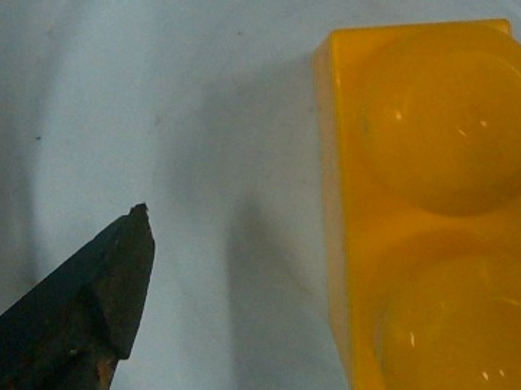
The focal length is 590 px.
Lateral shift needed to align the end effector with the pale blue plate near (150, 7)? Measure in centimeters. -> 4.8 to the left
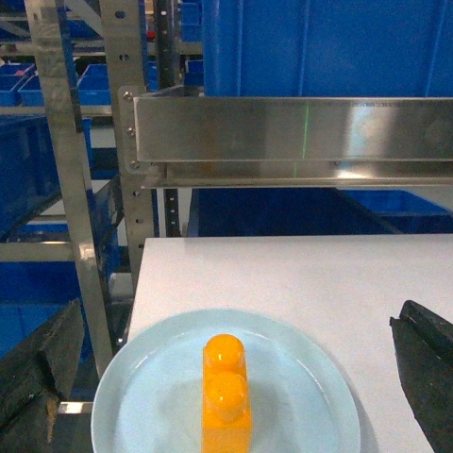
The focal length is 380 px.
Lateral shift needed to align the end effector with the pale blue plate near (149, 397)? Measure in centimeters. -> 4.6 to the left
